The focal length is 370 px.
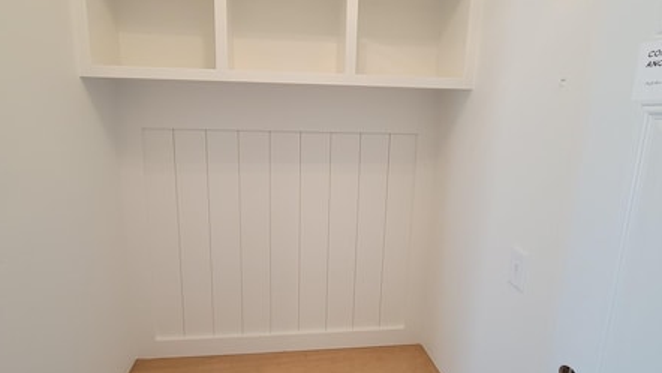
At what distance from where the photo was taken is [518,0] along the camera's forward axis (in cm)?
109

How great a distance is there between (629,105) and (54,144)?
134 centimetres

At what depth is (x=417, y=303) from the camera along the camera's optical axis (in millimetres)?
1816

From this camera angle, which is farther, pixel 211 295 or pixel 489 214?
pixel 211 295

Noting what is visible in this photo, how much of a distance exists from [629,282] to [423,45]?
1197 mm

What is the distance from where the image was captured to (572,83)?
34.8 inches

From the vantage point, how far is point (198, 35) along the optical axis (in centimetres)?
144

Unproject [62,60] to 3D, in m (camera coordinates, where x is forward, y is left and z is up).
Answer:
(1.04, 0.78, 0.36)

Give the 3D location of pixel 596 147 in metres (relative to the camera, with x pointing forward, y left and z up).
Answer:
(0.78, -0.54, 0.08)

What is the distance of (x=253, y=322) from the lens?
5.62ft

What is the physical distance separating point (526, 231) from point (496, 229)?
146mm

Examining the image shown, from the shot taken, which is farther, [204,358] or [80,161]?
[204,358]

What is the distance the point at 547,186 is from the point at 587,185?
0.53 feet

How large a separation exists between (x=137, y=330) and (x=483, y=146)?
5.33 ft

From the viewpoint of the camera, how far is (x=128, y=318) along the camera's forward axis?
4.98 ft

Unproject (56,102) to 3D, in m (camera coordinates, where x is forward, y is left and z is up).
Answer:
(1.00, 0.76, 0.23)

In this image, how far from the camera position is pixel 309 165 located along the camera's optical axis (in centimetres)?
161

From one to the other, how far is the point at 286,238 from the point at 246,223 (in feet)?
0.63

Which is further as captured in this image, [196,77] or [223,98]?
[223,98]

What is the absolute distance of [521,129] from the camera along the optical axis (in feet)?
3.49

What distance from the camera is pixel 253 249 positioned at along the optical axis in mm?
1645
